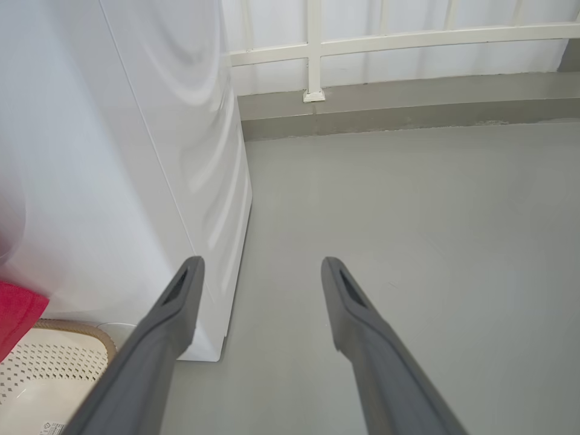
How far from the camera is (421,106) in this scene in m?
0.966

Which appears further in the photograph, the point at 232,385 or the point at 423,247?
the point at 423,247

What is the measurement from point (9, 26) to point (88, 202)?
0.402 feet

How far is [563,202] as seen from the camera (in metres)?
0.675

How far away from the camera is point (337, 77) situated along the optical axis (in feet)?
3.692

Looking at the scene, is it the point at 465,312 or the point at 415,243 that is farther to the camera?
the point at 415,243

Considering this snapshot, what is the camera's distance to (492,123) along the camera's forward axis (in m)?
0.974

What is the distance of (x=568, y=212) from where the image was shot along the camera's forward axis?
2.134 ft

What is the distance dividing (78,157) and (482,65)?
1.276 meters

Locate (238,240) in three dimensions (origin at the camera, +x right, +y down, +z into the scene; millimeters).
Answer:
(-102, 45, 577)

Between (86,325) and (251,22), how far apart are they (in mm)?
1026

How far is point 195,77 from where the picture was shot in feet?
1.226

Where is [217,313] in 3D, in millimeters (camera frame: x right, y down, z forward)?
(-104, 138, 407)

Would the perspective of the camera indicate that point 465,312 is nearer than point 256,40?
Yes

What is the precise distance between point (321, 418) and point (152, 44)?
18.14 inches

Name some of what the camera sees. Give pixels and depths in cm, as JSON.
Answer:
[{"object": "white railing", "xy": [313, 55], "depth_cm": 101.1}]

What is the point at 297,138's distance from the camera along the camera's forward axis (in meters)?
1.032

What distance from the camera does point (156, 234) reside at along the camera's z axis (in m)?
0.254
